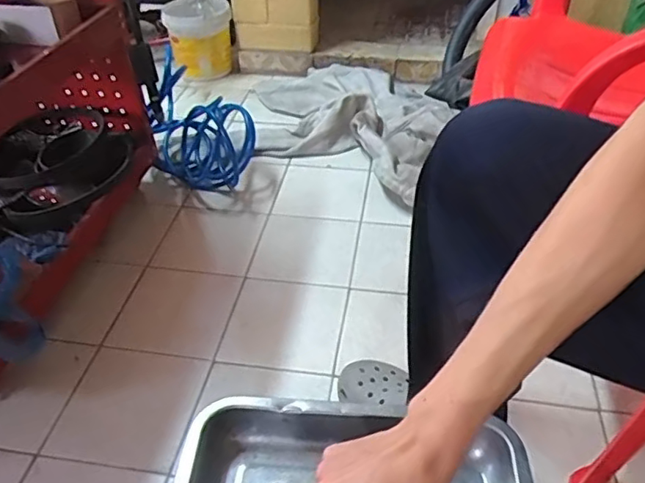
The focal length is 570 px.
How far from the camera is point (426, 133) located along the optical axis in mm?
1359

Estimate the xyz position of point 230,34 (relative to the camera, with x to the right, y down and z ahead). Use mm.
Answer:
(-301, -680, 1855)

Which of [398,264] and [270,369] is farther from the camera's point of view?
[398,264]

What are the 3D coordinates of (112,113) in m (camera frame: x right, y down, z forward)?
(-0.478, -0.291, 1.284)

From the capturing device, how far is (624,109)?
740mm

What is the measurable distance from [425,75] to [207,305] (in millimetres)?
1106

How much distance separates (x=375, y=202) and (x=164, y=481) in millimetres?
732

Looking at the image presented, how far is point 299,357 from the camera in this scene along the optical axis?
952 millimetres

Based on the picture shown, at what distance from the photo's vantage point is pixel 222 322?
1.010 m

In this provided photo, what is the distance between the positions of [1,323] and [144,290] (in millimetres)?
294

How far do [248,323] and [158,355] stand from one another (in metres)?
0.161

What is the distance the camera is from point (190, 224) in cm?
124.0

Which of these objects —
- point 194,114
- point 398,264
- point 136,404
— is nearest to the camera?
point 136,404

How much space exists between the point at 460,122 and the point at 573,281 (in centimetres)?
16.7

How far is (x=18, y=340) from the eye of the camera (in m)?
0.851

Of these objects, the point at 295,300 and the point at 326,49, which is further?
the point at 326,49

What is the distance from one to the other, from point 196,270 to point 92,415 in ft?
1.137

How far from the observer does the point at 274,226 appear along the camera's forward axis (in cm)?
123.4

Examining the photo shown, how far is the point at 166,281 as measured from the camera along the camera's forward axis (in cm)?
111.4

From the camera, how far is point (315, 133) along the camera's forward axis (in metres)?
1.475

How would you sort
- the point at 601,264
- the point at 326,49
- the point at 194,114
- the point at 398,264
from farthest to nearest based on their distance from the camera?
the point at 326,49, the point at 194,114, the point at 398,264, the point at 601,264

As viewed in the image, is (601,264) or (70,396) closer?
(601,264)

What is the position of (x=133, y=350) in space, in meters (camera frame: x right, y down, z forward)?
(-0.323, 0.186, 0.963)
